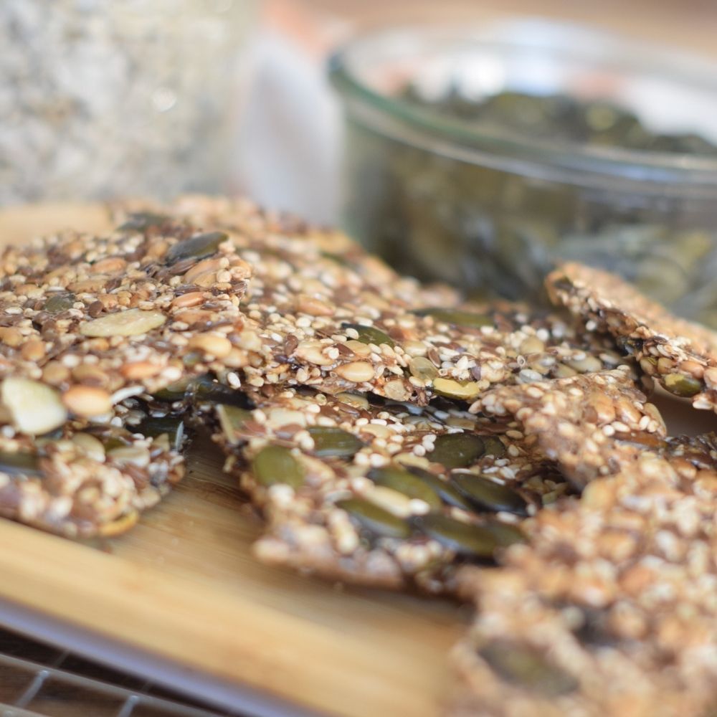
the green pumpkin seed @ (527, 668) measured length: 0.012 m
the green pumpkin seed @ (527, 668) or the seed cracker @ (379, 319) farther away: The seed cracker
